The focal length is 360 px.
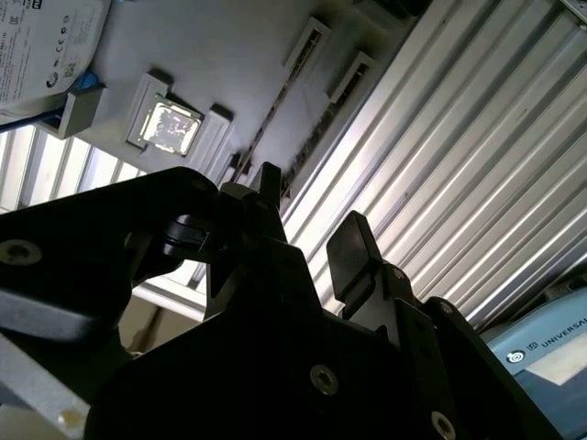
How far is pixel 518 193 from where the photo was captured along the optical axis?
30.2 cm

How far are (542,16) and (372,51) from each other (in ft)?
0.38

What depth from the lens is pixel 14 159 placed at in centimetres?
28.7

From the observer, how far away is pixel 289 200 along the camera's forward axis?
11.75 inches

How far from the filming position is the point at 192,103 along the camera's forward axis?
10.25 inches

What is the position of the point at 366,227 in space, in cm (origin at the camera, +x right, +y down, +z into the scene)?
(2.9, 0.3, 14.3)

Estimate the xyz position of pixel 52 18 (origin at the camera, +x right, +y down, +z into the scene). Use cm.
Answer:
(-12.2, -10.2, 18.3)

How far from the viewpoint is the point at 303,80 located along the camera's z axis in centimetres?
25.3

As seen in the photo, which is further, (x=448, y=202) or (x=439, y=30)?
(x=448, y=202)

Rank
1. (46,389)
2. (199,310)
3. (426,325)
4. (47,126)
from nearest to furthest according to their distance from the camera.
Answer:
(46,389) < (426,325) < (47,126) < (199,310)

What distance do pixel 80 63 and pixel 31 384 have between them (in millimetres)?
231

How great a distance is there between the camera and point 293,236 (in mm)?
323

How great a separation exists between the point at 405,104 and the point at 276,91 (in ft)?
0.32

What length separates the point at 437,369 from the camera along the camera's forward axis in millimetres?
77

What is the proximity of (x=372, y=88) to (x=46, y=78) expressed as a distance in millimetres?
207

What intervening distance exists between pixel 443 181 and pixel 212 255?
0.24 m

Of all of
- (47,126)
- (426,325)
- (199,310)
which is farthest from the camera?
(199,310)

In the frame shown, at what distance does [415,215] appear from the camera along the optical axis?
1.026 feet

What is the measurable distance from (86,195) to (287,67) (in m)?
0.19

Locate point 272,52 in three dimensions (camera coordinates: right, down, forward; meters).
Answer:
(-0.013, -0.113, 0.245)

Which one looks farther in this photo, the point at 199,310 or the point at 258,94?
the point at 199,310

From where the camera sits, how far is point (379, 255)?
127 millimetres
